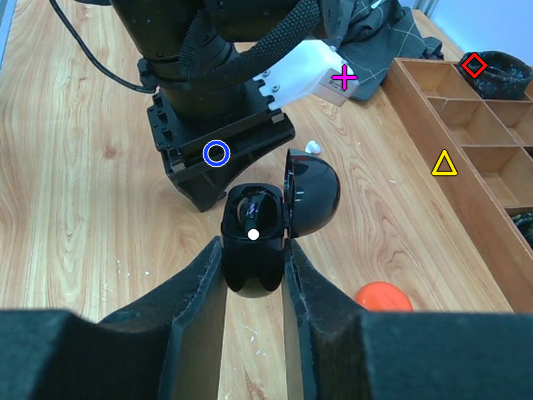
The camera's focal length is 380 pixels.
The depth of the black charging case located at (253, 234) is 11.1cm.
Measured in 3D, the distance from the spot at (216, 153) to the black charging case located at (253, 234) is 17.4cm.
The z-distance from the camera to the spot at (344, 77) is 27.6cm.
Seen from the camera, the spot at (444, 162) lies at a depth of 41.9cm.
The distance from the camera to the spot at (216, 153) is 27.7cm.
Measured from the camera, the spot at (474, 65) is 50.9cm away.
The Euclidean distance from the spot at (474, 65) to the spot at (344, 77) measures 34.0cm.
